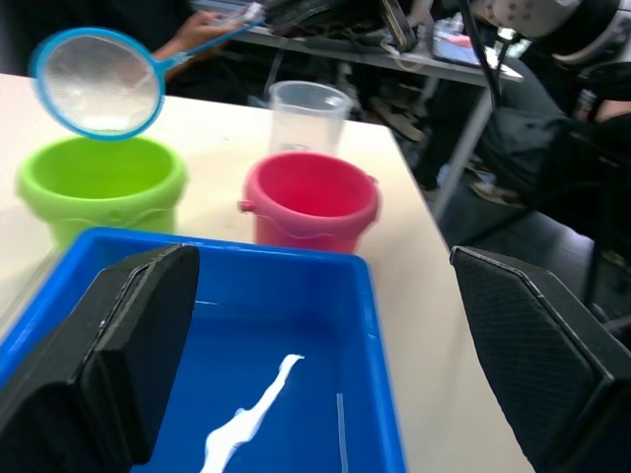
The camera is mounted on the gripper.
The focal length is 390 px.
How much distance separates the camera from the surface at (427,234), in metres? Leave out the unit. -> 0.449
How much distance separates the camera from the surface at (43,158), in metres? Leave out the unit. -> 0.302
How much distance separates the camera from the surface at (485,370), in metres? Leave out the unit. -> 0.084
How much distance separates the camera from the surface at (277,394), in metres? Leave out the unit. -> 0.245
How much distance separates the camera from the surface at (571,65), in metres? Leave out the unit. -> 0.335
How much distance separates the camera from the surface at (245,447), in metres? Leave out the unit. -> 0.217
